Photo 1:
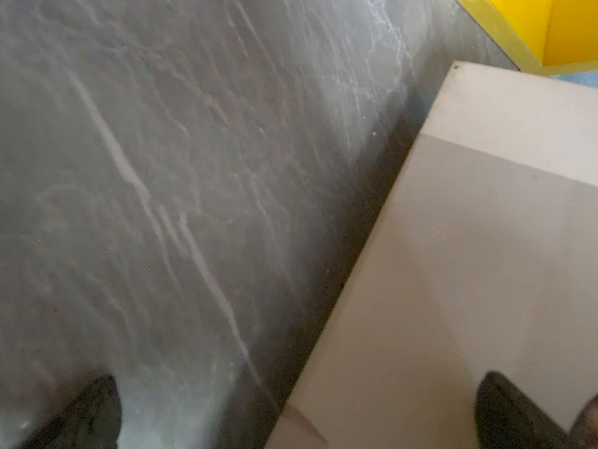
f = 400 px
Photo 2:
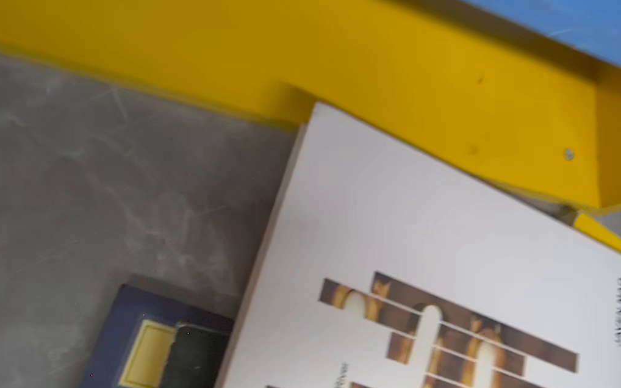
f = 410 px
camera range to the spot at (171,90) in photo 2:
24.7 centimeters
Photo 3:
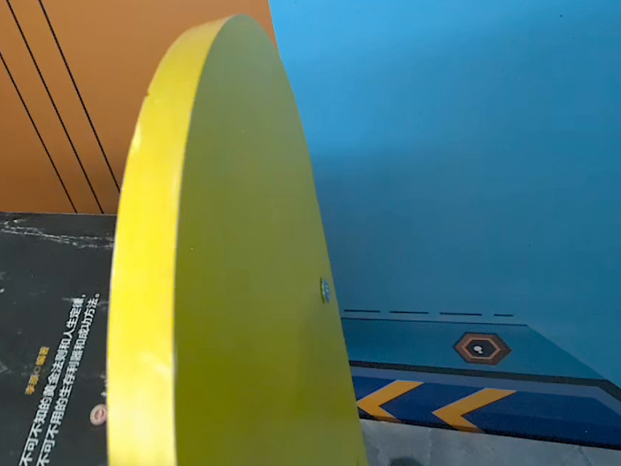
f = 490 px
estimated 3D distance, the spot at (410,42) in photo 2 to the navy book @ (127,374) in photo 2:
25.9 centimeters
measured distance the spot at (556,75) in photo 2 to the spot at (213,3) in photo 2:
26.2 centimeters
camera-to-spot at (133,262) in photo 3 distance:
7.8 centimeters
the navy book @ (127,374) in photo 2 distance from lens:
20.0 centimeters
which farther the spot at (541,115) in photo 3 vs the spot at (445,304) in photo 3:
the spot at (445,304) in photo 3
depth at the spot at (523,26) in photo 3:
39.4 centimeters
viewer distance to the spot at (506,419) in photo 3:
63.8 centimeters
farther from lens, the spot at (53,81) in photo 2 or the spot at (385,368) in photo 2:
the spot at (53,81) in photo 2
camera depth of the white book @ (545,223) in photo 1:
11.1 centimeters
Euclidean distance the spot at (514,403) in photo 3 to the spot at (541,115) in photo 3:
31.4 centimeters
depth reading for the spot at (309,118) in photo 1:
12.9 centimeters
